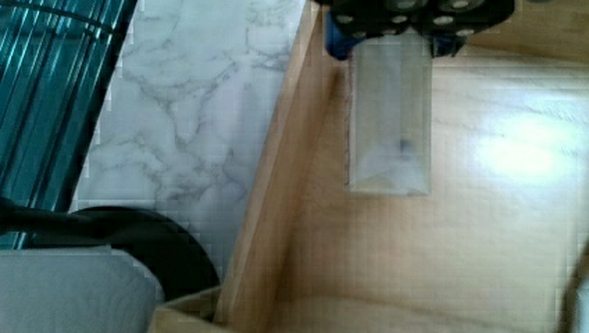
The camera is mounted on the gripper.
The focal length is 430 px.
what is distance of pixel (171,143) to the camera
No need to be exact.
362 millimetres
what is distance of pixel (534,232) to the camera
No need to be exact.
267 millimetres
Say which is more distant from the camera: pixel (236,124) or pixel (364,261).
pixel (236,124)
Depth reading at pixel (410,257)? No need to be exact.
280 millimetres
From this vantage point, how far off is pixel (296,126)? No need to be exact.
245 millimetres
